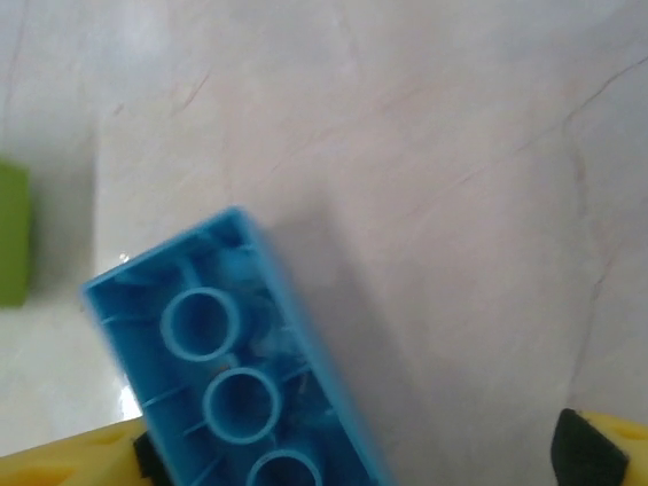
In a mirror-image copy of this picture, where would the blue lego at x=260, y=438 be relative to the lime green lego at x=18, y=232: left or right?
Left.
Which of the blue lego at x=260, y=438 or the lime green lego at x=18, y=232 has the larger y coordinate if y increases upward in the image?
The lime green lego.
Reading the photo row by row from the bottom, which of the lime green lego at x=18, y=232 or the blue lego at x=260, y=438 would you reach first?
The blue lego.
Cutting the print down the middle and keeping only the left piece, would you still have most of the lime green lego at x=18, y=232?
Yes.
